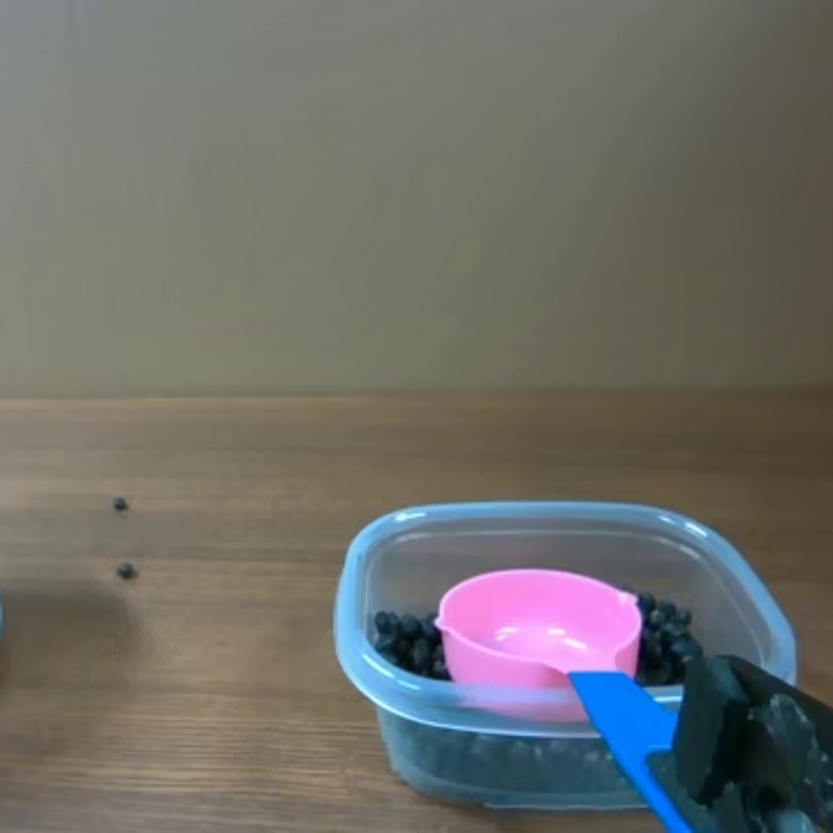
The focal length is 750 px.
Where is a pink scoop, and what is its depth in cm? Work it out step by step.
Position in the image: (537, 625)
Edge pixels: (440, 628), (639, 628)
Size in pixels = 639 - 440 = 199 px
Actual size ≈ 7.3 cm
Distance from the camera = focal length * actual size / size in pixels = 750 * 7.3 / 199 = 27.5 cm
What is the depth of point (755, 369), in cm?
61.1
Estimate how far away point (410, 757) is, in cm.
27.9
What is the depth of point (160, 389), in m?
0.650
